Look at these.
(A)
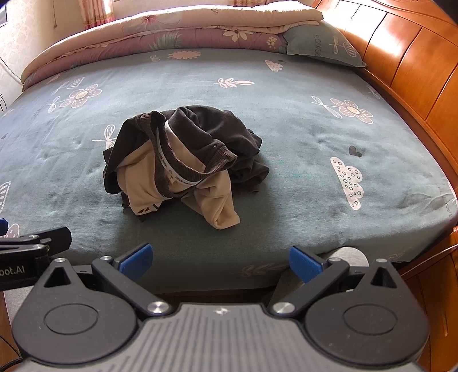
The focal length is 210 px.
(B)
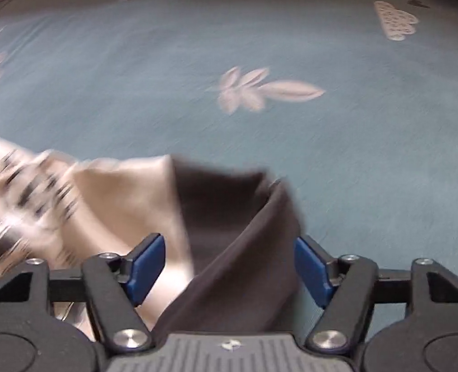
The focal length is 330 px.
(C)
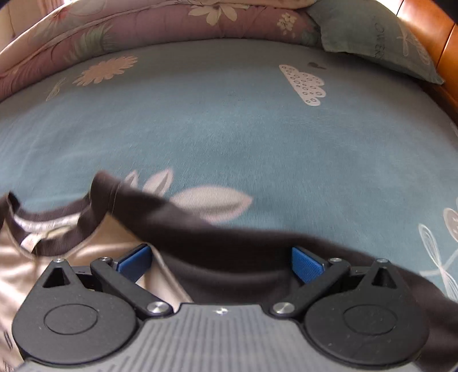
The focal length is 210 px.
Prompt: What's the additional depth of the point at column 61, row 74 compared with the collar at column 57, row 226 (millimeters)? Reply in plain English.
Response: It's 246 millimeters farther away.

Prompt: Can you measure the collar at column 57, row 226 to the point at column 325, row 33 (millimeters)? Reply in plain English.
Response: About 595 millimeters, straight-line.

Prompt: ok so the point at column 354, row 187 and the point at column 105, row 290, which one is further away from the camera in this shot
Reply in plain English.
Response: The point at column 354, row 187.

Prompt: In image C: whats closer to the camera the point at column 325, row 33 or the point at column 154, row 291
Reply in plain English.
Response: The point at column 154, row 291 is nearer.

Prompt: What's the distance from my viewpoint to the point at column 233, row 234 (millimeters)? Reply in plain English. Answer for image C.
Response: Around 144 millimeters.

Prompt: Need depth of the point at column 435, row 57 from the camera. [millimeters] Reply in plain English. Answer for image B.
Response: 370 millimeters, roughly.

